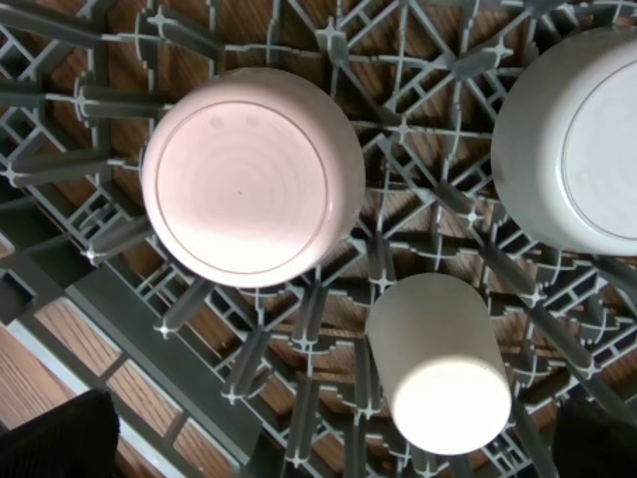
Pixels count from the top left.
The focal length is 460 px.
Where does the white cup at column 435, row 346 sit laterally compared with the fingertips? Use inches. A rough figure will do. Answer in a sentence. The left/right gap between the gripper fingers and the white cup at column 435, row 346 measures 2 in right.
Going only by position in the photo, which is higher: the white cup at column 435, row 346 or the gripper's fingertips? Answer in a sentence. In the photo, the white cup at column 435, row 346 appears higher than the gripper's fingertips.
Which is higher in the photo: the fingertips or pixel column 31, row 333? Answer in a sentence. Pixel column 31, row 333 is higher in the photo.
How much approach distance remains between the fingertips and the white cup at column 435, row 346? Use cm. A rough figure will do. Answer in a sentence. Along where the gripper points, the separation between its tips and the white cup at column 435, row 346 is 11 cm.
